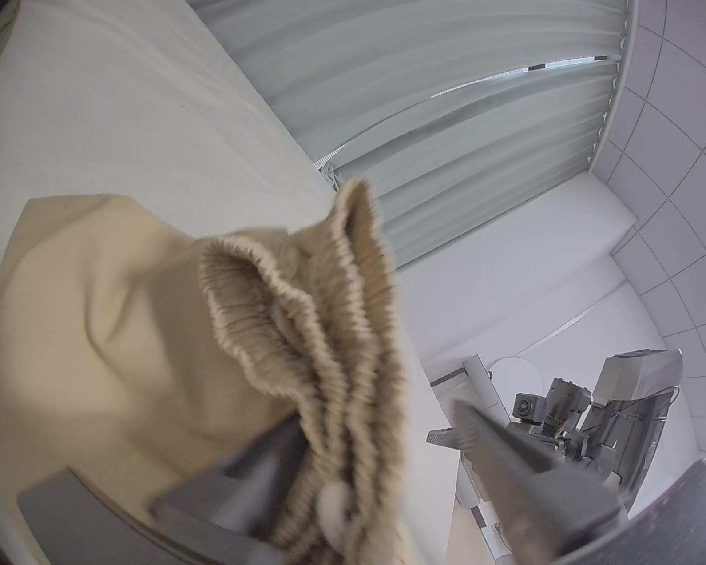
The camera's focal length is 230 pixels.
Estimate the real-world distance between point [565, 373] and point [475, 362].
Roughly 1.11 meters

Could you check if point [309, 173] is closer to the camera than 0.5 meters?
Nope

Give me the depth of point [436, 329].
Roughly 1.99 meters

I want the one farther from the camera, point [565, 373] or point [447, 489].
Point [565, 373]

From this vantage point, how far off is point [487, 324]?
Roughly 1.90 meters

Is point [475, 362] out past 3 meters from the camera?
Nope

